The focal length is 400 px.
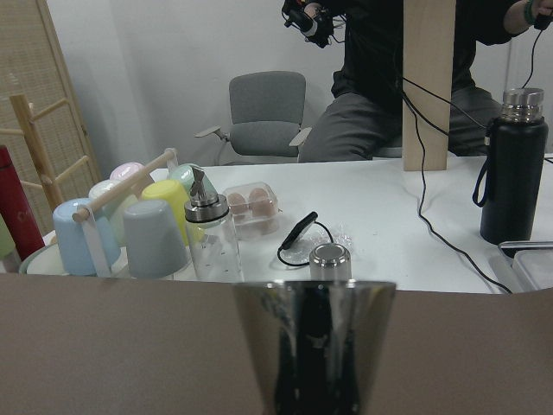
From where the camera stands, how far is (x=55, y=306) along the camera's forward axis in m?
0.417

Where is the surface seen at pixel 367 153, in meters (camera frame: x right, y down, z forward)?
(0.264, -0.164, 1.170)

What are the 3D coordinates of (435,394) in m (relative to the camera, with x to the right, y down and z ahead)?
(0.108, 0.126, 0.273)

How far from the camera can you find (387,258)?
2.028 feet

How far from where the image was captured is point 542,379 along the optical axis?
0.273 metres

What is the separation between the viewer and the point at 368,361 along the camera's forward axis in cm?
14.8

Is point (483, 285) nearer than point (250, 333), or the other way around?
point (250, 333)

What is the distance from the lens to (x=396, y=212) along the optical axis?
2.478ft

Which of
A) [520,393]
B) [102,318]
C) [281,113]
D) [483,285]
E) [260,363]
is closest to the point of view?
[260,363]

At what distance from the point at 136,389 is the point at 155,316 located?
0.285ft

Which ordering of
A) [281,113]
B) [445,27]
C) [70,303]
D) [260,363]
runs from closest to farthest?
[260,363] < [70,303] < [445,27] < [281,113]

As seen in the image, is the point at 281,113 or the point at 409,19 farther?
the point at 281,113

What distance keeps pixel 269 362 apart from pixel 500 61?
7.439 feet

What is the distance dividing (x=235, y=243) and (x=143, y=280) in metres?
0.115

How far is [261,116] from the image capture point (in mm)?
2138

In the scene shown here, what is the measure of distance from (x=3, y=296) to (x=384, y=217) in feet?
1.935

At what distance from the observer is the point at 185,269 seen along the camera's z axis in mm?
513

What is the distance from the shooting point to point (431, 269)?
0.580 metres

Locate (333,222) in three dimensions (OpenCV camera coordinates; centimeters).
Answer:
(10.4, 2.4, 74.7)

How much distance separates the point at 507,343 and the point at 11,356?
1.359 ft

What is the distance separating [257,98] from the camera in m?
2.115

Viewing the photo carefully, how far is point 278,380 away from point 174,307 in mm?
283

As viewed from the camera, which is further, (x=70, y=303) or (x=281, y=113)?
(x=281, y=113)
